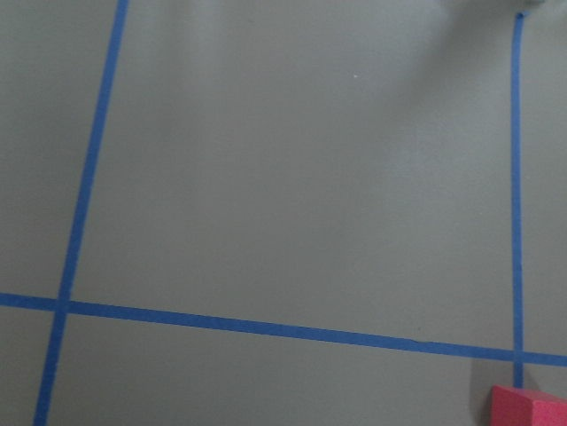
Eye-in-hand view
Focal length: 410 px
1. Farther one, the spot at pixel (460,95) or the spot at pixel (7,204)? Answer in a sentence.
Between the spot at pixel (7,204) and the spot at pixel (460,95), the one that lies farther from the camera is the spot at pixel (460,95).
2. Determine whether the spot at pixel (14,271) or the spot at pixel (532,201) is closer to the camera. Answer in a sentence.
Looking at the spot at pixel (14,271) and the spot at pixel (532,201), the camera sits closer to the spot at pixel (14,271).
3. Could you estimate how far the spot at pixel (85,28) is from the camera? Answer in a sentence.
Along the camera's viewing axis, the spot at pixel (85,28) is 0.375 m out.
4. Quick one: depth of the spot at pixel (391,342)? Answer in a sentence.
The camera is separated from the spot at pixel (391,342) by 0.364 m.
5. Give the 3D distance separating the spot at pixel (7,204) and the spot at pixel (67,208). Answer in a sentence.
The 3D distance between the spot at pixel (7,204) and the spot at pixel (67,208) comes to 0.048 m.
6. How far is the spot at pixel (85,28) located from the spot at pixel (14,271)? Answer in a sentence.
Measured in 3D, the distance from the spot at pixel (85,28) to the spot at pixel (14,271) is 0.223 m.
